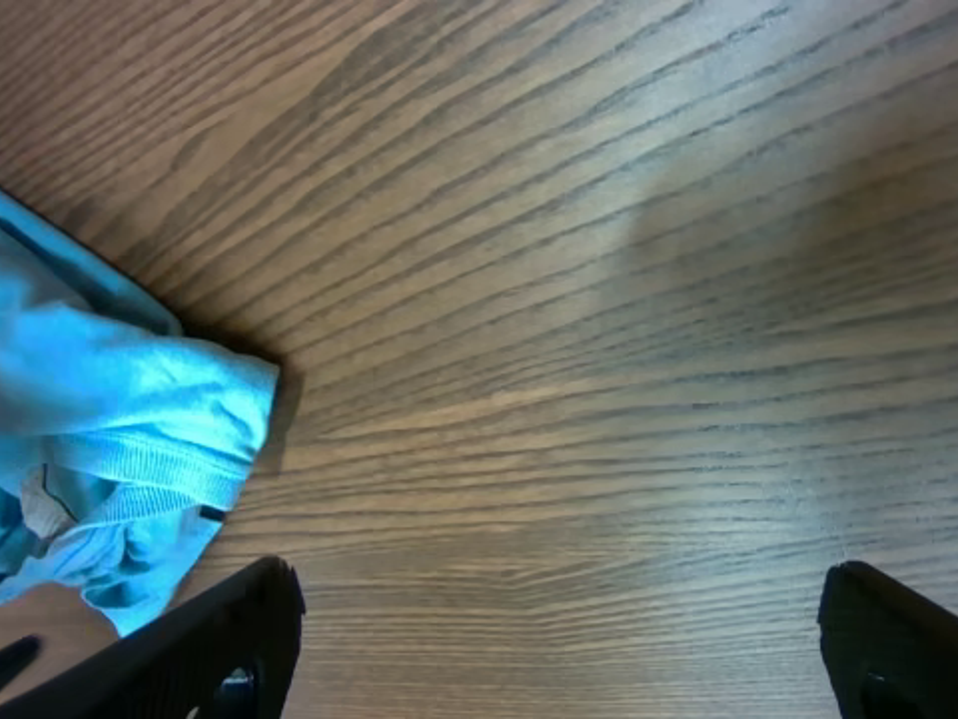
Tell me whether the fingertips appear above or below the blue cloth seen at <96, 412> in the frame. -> Below.
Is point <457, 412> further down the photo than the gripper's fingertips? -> No.
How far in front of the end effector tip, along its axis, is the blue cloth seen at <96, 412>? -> About 0.141 meters.
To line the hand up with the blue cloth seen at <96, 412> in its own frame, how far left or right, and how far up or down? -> Left by 0.177 meters / down by 0.050 meters.
